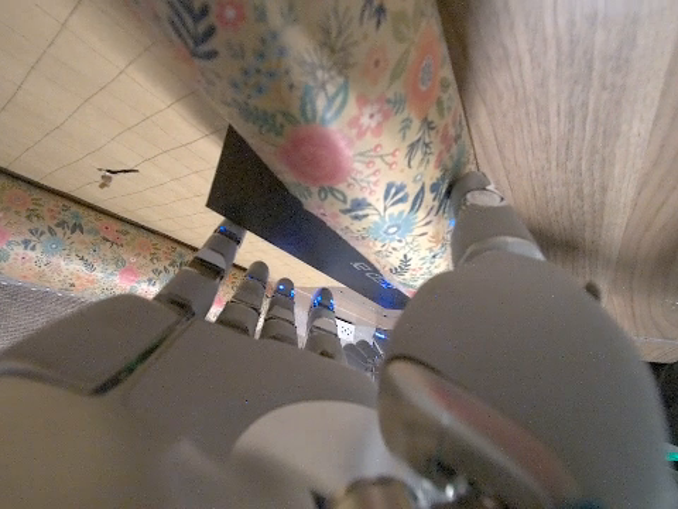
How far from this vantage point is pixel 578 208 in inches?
8.29

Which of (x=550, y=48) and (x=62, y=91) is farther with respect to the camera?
(x=62, y=91)

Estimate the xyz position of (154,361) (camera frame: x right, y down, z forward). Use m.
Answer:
(-0.037, 0.020, 0.060)

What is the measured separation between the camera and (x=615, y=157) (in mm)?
166

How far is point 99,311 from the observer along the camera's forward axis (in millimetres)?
63

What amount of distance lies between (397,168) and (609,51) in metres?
0.095

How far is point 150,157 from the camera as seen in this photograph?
23.7 cm

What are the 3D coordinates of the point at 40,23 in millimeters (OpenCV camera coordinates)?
(-138, -99, 141)

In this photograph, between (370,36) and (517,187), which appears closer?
(370,36)

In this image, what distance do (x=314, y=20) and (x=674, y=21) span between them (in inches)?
4.84

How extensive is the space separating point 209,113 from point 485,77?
143 millimetres

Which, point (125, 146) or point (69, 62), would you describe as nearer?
point (69, 62)

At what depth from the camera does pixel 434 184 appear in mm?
103

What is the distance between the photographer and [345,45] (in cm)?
6.9

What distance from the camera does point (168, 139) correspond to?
21.1 centimetres

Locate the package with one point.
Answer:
(287, 212)

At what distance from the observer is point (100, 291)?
0.366m

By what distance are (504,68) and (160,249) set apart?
0.411 meters

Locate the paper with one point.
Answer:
(331, 85)
